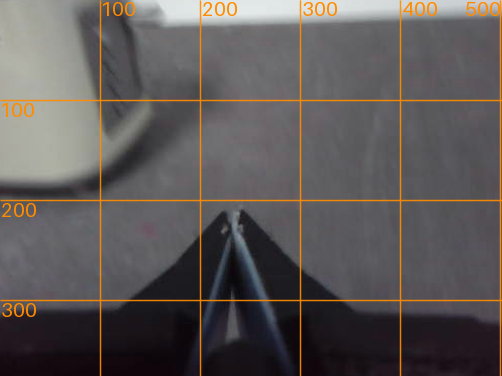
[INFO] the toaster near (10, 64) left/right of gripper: left
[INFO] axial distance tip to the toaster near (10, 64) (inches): 8.1
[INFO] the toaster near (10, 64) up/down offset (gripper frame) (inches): up: 0.1
